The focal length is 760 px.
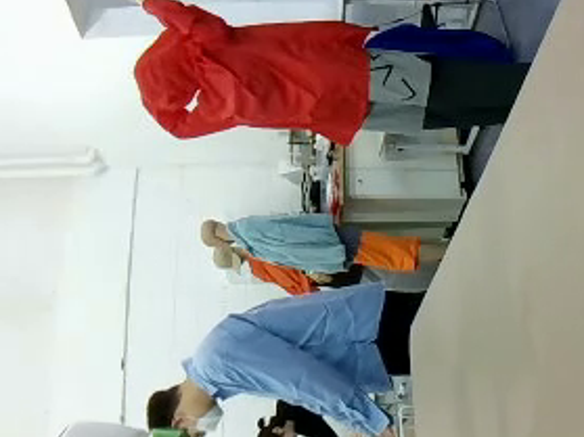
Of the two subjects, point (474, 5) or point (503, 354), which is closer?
point (503, 354)

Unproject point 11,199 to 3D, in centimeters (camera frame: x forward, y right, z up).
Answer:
(516.1, -200.0, 14.1)

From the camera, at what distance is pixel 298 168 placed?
16.663ft

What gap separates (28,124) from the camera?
4.990 metres

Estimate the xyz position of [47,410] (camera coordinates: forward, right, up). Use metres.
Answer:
(4.525, -1.569, -1.178)

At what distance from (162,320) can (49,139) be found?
5.007 ft

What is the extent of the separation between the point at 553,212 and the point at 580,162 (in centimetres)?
6.4

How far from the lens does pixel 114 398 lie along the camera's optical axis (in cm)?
457.1

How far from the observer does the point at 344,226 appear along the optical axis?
172.02 inches

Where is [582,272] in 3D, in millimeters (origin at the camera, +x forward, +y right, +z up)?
(492, 198, -37)

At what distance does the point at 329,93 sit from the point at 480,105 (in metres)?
0.519

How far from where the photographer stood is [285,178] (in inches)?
205.04

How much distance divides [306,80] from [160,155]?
3037mm

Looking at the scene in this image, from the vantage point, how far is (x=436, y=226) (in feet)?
14.552

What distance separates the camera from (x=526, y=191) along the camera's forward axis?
24.64 inches

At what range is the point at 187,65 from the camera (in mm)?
2427

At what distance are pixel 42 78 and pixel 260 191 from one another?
5.385 feet

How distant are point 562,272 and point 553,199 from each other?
57 millimetres

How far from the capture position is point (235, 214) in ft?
16.704
